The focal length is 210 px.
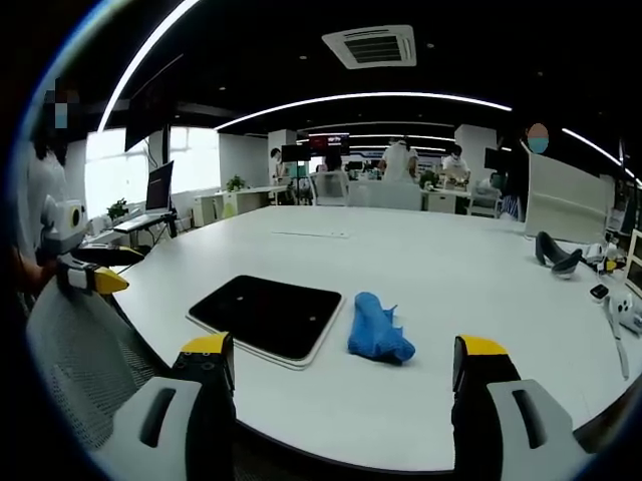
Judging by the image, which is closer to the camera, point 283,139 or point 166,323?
point 166,323

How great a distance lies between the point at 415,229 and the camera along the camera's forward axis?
0.741m

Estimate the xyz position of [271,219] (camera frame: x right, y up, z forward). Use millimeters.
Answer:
(-298, 112, 978)

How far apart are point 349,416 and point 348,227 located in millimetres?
682

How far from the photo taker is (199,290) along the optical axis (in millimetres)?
355

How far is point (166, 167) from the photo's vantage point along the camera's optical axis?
72.7 cm

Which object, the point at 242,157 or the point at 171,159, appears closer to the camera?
the point at 171,159

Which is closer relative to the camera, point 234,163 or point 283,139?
point 234,163

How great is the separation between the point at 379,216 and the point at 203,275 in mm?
773

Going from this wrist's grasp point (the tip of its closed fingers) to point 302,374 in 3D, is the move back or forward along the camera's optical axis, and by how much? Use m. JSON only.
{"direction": "forward", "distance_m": 0.065}

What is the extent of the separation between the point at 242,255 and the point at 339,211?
0.676m

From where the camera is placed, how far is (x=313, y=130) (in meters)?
5.957

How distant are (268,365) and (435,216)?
0.990m

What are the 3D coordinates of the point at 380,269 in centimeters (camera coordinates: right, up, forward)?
(10.0, -5.5, 44.0)

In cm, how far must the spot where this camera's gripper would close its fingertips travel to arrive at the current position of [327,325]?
14.6

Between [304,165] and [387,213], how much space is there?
3474 mm

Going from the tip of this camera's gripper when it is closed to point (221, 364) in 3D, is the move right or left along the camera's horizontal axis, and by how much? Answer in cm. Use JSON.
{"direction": "left", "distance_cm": 6.0}

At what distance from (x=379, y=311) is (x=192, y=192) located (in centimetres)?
545.7

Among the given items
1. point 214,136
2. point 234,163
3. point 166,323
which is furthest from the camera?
point 234,163

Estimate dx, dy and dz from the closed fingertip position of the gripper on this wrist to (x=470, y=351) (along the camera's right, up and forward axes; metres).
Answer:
(0.054, 0.004, -0.052)

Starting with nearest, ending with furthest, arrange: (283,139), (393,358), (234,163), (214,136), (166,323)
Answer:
1. (393,358)
2. (166,323)
3. (214,136)
4. (234,163)
5. (283,139)

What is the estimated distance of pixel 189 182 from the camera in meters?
4.140

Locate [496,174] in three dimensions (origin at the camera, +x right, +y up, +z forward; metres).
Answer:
(2.921, 1.233, 2.836)

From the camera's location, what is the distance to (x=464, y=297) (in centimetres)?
30.8

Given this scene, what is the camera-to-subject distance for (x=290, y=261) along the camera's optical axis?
49.5 centimetres

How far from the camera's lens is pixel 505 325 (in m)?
0.219

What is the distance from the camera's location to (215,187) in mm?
4802
